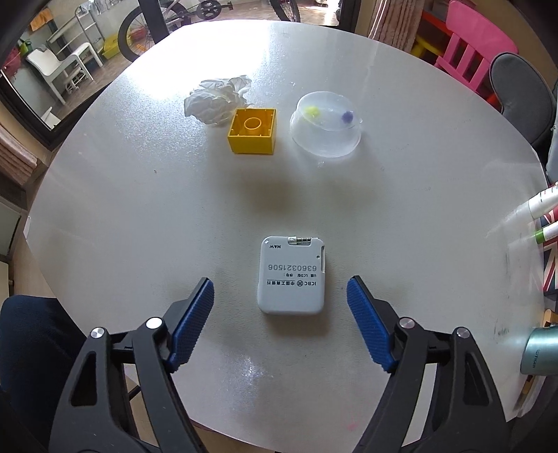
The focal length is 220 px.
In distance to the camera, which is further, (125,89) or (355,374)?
(125,89)

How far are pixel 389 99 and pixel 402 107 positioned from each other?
17 millimetres

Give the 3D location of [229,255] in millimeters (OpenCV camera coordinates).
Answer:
(-32, 20, 137)

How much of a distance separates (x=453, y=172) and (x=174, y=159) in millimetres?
261

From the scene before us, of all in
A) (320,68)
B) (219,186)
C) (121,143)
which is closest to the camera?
(219,186)

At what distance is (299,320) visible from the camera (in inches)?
4.86

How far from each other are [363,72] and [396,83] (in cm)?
4.4

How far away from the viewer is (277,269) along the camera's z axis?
125 millimetres

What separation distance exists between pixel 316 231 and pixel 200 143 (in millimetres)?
121

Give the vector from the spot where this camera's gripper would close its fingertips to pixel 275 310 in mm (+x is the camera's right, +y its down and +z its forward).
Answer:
(-3, 13, -10)

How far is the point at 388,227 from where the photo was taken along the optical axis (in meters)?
0.140

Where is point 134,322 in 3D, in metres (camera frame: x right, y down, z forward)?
(-0.109, 0.073, 0.122)

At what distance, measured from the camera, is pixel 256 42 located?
22.8cm

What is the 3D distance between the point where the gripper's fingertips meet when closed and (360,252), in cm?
5.6

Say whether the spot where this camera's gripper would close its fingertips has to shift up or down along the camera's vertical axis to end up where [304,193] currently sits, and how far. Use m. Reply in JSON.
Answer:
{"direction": "up", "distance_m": 0.059}

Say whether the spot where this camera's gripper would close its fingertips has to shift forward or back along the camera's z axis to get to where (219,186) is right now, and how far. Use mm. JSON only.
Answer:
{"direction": "forward", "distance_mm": 24}

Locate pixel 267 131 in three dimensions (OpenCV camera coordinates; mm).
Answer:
(-8, -68, 145)

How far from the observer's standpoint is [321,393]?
0.107 meters

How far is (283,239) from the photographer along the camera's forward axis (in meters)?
0.131

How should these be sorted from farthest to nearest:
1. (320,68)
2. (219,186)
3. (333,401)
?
(320,68)
(219,186)
(333,401)

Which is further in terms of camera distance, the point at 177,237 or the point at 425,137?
the point at 425,137

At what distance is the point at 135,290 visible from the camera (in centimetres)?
13.0

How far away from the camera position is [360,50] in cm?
22.1

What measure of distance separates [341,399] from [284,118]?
224 millimetres

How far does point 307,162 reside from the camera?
15.7 cm

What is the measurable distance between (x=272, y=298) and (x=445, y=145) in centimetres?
22.4

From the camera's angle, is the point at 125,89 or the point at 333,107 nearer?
the point at 333,107
